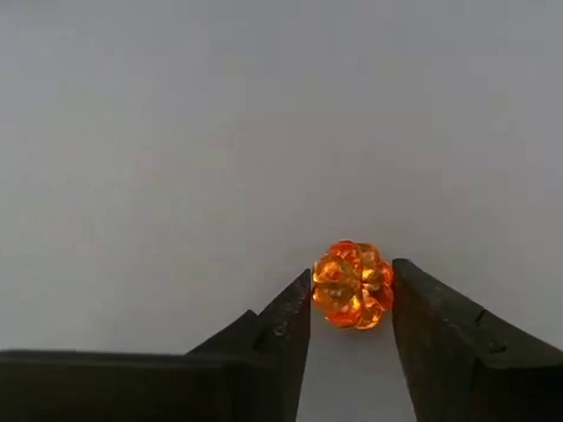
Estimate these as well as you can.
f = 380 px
The orange pumpkin bead located at (353, 283) and pixel (211, 270) sit about 43 millimeters from each other.
Out of the orange pumpkin bead located at (353, 283) and pixel (122, 63), the one further from the camera is pixel (122, 63).
The distance of pixel (326, 199) from pixel (86, 117) is about 85 millimeters.
